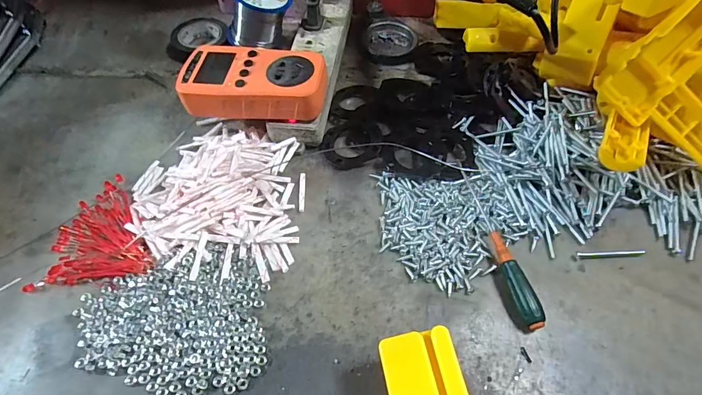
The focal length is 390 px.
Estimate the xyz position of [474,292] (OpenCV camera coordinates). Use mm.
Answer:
(94, 72, 299)

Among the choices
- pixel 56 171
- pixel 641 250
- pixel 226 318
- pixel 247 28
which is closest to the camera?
pixel 226 318

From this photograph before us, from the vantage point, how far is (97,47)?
455 millimetres

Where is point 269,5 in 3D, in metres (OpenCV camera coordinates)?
(-0.085, -0.200, 0.407)

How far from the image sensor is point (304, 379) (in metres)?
0.267

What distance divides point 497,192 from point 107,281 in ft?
1.067

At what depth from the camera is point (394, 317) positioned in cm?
29.1

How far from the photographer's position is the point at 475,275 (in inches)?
11.99

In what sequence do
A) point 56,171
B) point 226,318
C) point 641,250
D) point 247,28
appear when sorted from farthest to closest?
point 247,28
point 56,171
point 641,250
point 226,318

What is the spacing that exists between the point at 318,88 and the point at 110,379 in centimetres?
26.6

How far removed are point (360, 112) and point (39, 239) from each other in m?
0.305

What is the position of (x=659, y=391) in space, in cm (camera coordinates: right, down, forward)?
(20.5, 12.9, 26.2)

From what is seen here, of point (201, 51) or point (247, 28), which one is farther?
point (247, 28)

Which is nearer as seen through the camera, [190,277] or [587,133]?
[190,277]

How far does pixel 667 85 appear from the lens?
1.087ft

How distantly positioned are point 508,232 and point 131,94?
0.400 metres

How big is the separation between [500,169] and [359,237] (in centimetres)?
14.1

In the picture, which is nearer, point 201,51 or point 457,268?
point 457,268

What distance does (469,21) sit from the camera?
0.449 m

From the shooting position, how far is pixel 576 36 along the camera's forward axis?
0.371 m

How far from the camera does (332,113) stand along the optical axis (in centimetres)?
40.0

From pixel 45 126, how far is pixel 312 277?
0.315m

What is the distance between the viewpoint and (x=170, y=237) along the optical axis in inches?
12.23
